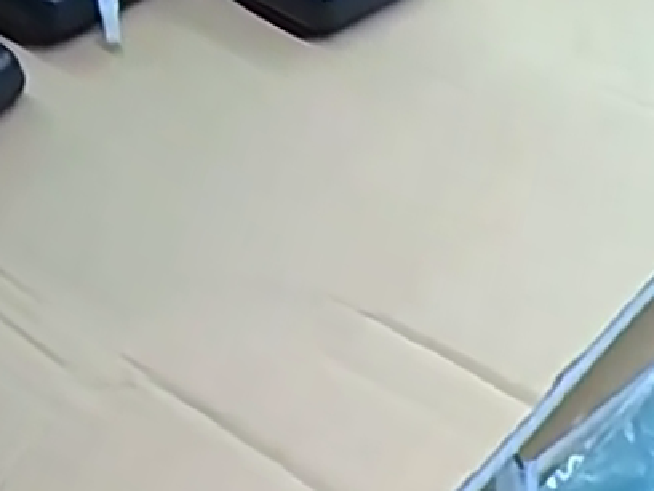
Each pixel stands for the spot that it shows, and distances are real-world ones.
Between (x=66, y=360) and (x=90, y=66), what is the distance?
15.7 centimetres

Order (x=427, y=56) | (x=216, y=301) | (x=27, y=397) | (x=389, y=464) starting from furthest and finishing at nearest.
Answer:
1. (x=427, y=56)
2. (x=216, y=301)
3. (x=27, y=397)
4. (x=389, y=464)

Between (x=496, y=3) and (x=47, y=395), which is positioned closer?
(x=47, y=395)

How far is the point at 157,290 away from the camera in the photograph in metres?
0.379

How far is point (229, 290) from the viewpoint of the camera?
1.239 feet

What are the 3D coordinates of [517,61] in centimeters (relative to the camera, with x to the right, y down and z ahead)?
(7.4, -7.2, 43.7)

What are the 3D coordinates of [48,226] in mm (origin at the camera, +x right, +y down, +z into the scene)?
(-96, -6, 405)

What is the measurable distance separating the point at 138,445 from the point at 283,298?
73 millimetres

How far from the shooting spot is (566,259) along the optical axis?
35.4 centimetres

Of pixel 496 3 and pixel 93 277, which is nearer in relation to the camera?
pixel 93 277

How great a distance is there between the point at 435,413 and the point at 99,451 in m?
0.095

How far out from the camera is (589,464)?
0.367 meters

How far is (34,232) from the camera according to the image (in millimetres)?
404

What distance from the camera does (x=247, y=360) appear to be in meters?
0.349

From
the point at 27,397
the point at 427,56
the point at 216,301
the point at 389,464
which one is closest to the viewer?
the point at 389,464

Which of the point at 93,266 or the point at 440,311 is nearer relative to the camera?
the point at 440,311

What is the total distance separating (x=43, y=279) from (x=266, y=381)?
0.093 meters

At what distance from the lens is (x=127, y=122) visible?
0.437 meters

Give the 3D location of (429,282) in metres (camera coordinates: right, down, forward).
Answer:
(0.033, 0.012, 0.362)

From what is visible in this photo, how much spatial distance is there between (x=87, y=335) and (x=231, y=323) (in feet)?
0.147

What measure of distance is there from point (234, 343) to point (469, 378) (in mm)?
77

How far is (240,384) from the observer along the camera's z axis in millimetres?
340

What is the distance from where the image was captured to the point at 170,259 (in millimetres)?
391
